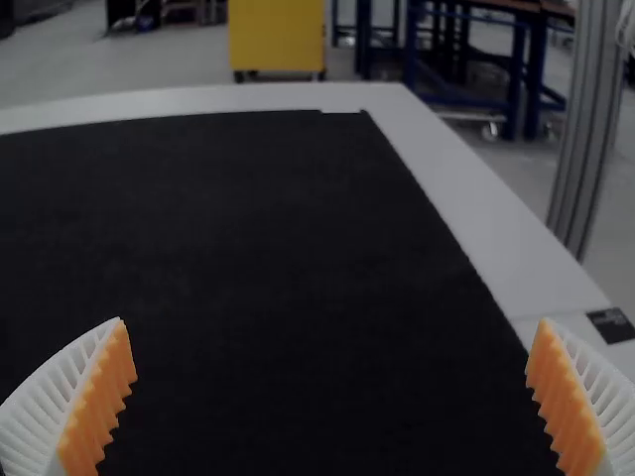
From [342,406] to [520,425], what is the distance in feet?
0.40

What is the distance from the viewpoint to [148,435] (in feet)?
1.02

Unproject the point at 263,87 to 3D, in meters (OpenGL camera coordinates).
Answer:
(-0.125, 0.330, -1.067)

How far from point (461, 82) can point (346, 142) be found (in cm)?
369.7

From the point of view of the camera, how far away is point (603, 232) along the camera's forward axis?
2.42 meters

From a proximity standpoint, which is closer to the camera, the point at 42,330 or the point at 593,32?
the point at 42,330

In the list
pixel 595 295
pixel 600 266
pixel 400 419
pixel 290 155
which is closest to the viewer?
pixel 400 419

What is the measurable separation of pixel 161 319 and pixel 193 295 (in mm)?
41

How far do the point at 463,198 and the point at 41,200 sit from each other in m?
0.52

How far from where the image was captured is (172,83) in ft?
12.87

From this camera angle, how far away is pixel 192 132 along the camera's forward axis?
2.665ft

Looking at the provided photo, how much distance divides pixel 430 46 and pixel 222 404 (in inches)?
205.12

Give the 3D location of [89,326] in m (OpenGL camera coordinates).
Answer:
(-0.189, -0.062, -0.400)

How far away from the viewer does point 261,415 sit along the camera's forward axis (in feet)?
1.10

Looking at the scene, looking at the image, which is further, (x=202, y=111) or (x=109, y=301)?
(x=202, y=111)

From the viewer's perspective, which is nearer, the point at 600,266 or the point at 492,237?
the point at 492,237

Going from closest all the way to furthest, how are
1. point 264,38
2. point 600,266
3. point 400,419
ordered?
point 400,419
point 600,266
point 264,38

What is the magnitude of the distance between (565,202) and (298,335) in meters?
0.83

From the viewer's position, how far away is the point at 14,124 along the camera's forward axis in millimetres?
906

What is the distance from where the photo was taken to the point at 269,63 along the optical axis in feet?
12.72

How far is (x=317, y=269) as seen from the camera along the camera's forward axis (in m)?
0.49

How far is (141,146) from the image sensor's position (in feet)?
2.49

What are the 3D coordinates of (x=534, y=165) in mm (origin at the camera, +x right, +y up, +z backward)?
(1220, 495, -2952)
